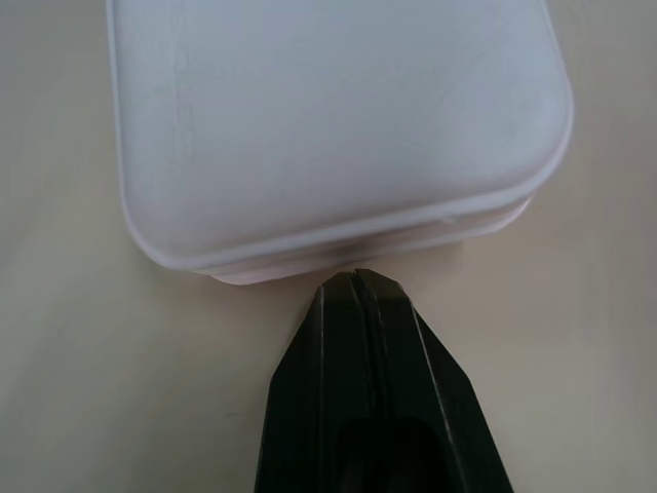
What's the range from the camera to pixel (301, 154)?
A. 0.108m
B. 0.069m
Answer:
B
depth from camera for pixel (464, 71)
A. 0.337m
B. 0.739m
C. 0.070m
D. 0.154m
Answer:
C
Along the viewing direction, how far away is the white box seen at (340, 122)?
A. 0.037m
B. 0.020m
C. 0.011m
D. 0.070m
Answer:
D
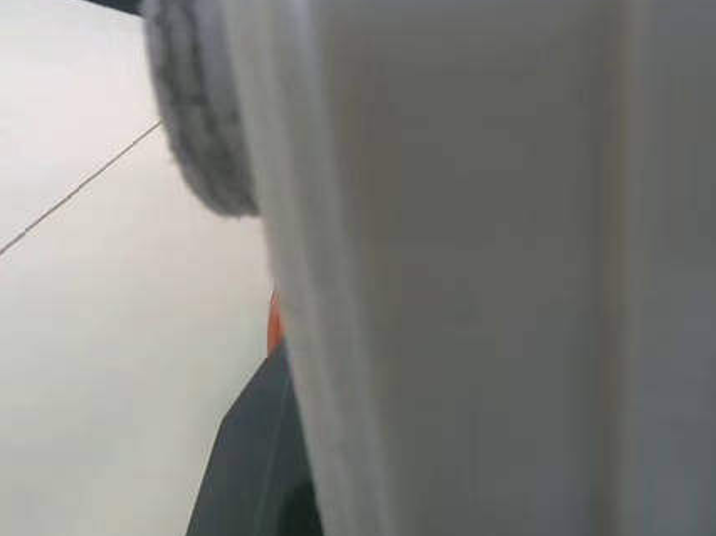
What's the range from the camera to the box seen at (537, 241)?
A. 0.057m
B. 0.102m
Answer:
A
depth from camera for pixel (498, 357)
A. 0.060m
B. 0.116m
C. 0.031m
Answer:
A
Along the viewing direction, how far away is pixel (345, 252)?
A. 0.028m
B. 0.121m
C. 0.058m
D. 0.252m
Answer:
C
